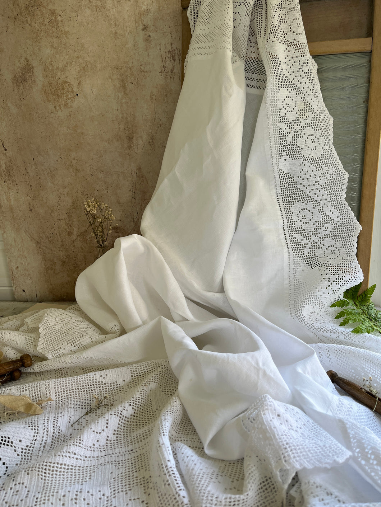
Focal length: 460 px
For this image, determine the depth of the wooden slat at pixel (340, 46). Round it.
approx. 71cm
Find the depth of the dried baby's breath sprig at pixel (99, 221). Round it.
approx. 81cm
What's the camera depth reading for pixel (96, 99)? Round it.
approx. 84cm
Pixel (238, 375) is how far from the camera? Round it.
approx. 54cm
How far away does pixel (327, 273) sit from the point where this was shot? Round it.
approx. 67cm
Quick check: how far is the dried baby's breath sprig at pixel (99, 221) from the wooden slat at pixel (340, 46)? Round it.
approx. 49cm
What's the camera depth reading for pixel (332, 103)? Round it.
approx. 73cm
